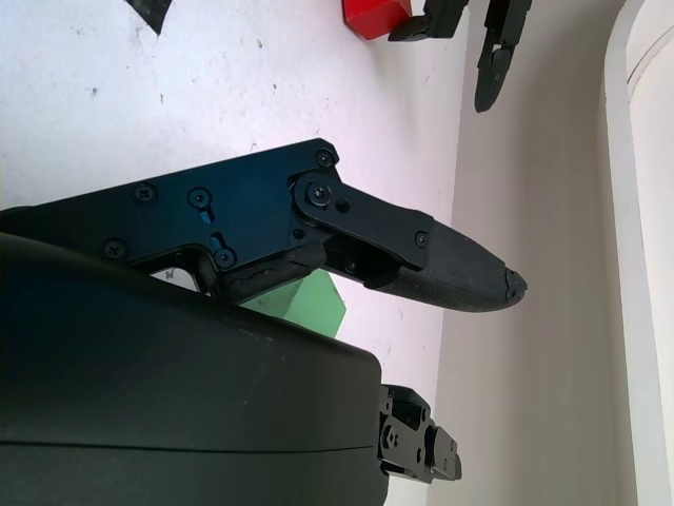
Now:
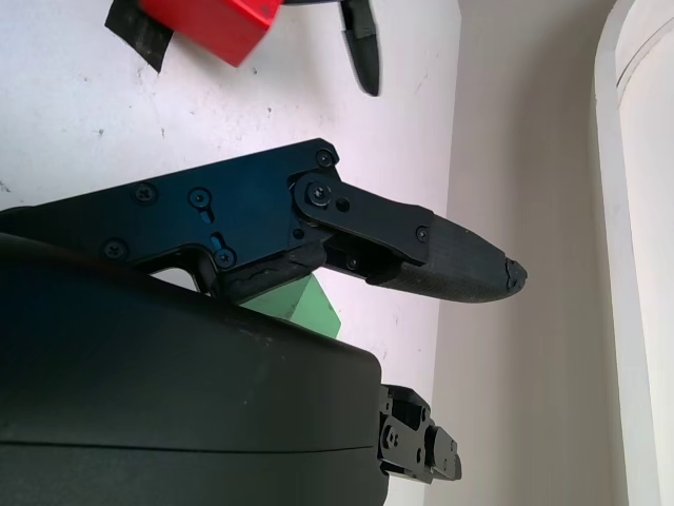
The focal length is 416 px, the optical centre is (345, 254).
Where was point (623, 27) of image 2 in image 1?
[635, 24]
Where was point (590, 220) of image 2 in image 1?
[598, 219]
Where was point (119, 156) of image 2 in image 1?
[114, 118]
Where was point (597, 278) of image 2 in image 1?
[605, 278]
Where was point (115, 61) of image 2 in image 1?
[111, 17]
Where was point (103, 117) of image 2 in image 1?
[98, 75]
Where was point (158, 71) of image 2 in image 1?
[158, 33]
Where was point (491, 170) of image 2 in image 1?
[497, 167]
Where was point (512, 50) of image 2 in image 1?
[520, 47]
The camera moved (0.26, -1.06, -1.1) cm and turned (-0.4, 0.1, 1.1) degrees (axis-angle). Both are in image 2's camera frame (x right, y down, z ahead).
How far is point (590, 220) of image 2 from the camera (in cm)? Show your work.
Match in image 1: (598, 219)
Lens distortion: small
Corrected for the turn = (598, 219) rotated by (0.4, -0.1, -1.1) degrees = (596, 211)
Disparity in y = 211 − 220 = -9 px, too small to triangulate
Estimated depth ≈ 58.9 cm
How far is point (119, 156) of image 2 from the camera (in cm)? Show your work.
Match in image 1: (114, 118)
Lens distortion: small
Corrected for the turn = (114, 118) rotated by (0.4, -0.1, -1.1) degrees = (110, 119)
Disparity in y = 119 − 156 = -37 px
Pixels from centre = 119 − 254 = -135 px
Depth = (focal length × move down − pixels from centre × move ahead) / disparity = (416 × (-1.06) − (-135) × (-1.1)) / (-37) = (-440.96 − 148.5) / (-37) = -589.46 / (-37) = 15.9 cm
